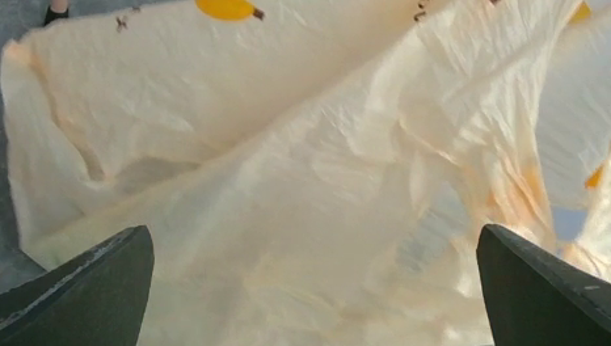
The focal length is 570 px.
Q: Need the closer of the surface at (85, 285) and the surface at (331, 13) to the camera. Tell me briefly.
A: The surface at (85, 285) is closer.
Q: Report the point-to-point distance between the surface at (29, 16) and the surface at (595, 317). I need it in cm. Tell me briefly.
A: approx 54.1 cm
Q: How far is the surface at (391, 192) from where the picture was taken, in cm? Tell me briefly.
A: Around 30.0 cm.
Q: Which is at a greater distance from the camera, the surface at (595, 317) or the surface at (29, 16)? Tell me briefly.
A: The surface at (29, 16), I'd say.
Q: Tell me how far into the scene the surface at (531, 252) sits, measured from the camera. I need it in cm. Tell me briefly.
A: Depth: 11.4 cm.
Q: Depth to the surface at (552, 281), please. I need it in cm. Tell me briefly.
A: About 9.9 cm.
